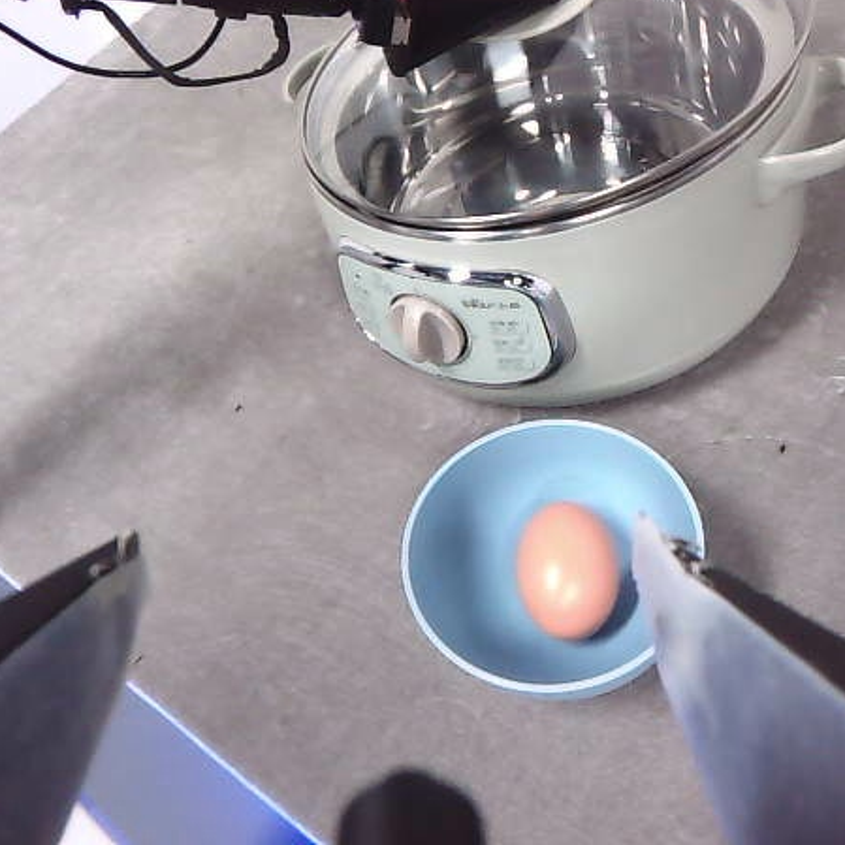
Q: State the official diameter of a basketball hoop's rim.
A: 18 inches (about 46 cm)
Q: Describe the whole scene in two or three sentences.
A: A brown egg sits in a light blue bowl on a grey surface, with the two jaws of a gripper reaching in from the lower left and lower right. Behind the bowl is a pale green electric cooking pot with a control knob on its front and a shiny metal interior. Part of some black equipment with cables shows at the top of the view.
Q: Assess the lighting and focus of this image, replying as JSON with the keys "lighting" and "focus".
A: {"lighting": "bright, with shiny reflections on the metal", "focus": "somewhat soft, with blur on the nearest parts"}
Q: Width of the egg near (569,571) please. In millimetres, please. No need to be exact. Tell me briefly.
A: Around 43mm across.
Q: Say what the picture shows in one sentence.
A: A gripper is positioned over a blue bowl holding an egg, in front of a pale green electric pot on a grey surface.
